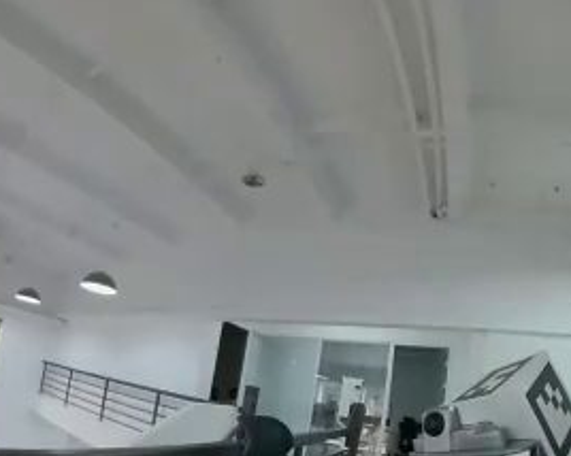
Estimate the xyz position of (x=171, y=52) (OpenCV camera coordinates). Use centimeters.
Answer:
(-90.2, -155.0, 266.0)

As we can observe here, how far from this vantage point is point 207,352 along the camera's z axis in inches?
177.34

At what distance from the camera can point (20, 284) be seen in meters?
5.377

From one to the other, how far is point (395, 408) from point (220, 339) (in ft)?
9.807

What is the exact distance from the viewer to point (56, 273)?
5.962 m

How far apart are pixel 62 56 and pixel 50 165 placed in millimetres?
1684

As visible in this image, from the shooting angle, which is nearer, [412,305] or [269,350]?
[412,305]

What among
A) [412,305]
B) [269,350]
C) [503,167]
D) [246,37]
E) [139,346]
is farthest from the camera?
[269,350]

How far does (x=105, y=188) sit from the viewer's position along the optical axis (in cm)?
433.4

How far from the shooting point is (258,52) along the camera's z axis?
2.597 metres

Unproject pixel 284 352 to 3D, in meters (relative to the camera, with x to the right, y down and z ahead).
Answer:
(0.017, 2.223, 5.510)

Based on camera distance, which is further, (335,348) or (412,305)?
(335,348)

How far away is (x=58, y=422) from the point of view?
185.70 inches

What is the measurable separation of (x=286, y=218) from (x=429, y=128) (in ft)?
8.197

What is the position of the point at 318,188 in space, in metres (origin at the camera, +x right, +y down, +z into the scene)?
(0.374, -0.452, 3.806)

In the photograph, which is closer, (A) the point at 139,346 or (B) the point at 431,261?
(B) the point at 431,261

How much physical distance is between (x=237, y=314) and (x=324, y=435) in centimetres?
249.5

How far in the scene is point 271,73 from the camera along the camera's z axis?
2768 mm

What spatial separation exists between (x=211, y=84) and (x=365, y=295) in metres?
2.693

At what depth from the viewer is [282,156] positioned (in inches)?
143.05

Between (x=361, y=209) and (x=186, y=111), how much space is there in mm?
2398

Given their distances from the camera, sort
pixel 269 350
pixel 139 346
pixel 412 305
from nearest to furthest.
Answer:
pixel 412 305
pixel 139 346
pixel 269 350

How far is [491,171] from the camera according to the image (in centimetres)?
305.9
